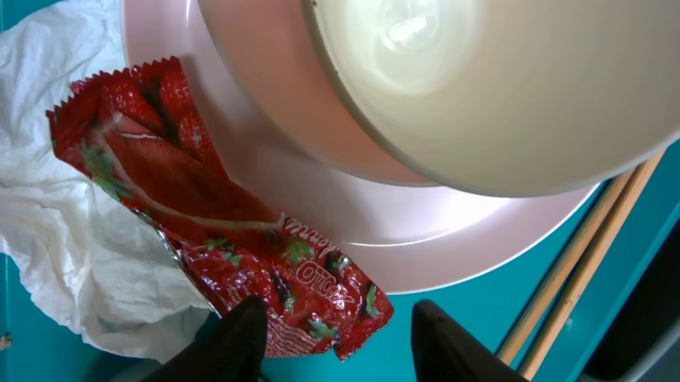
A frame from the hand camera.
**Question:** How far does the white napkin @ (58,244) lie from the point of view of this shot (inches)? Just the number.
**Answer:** 5.1

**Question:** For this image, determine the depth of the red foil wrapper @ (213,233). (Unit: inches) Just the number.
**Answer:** 4.1

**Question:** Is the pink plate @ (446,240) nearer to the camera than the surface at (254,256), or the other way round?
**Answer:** surface at (254,256)

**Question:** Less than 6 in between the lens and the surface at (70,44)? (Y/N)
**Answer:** Y

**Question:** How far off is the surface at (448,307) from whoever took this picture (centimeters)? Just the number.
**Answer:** 17.8

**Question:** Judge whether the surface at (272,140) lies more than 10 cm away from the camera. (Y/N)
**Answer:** Y

